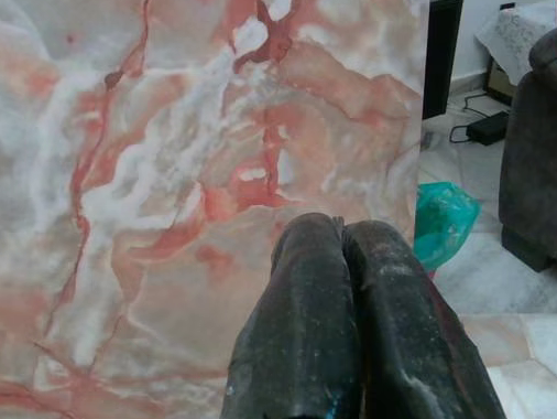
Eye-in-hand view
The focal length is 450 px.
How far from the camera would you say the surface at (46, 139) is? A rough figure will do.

31 centimeters

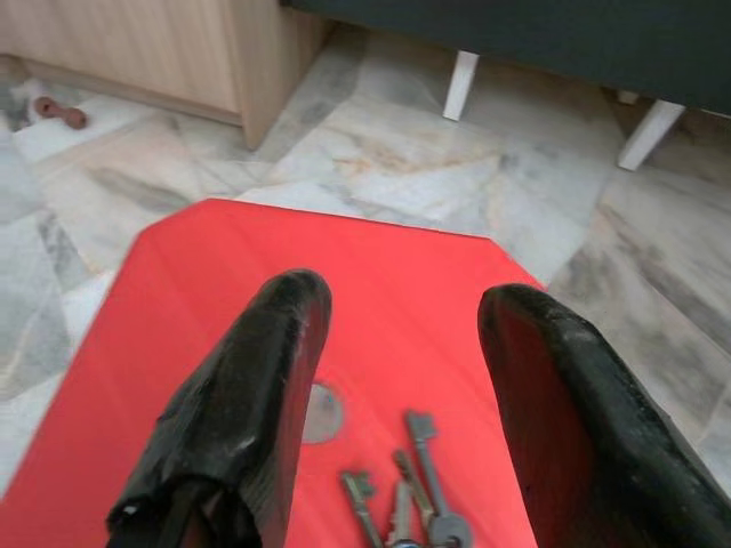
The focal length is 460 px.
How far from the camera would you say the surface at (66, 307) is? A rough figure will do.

74 centimeters

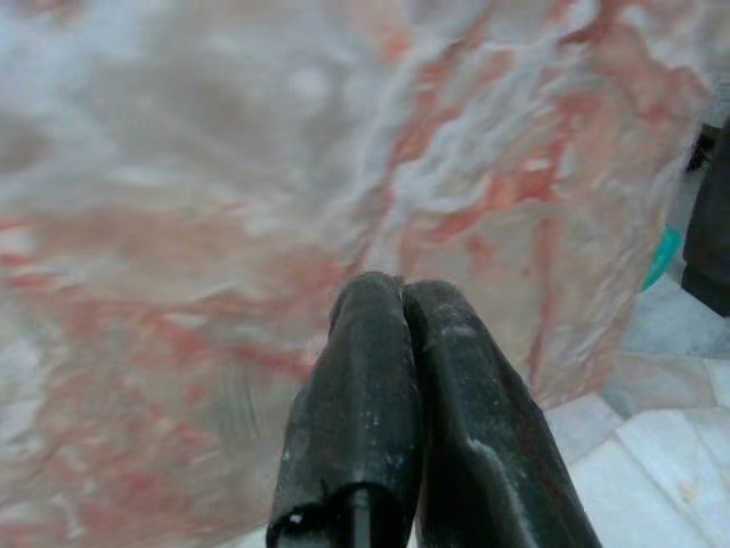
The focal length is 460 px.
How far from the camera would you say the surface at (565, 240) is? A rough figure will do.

47 centimeters

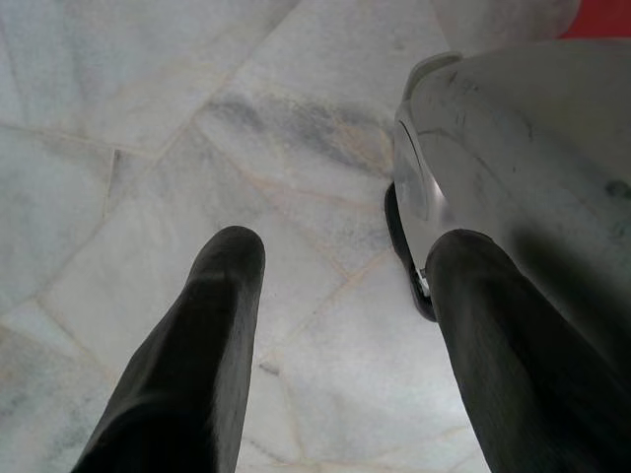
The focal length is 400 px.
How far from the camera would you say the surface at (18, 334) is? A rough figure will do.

65 centimeters

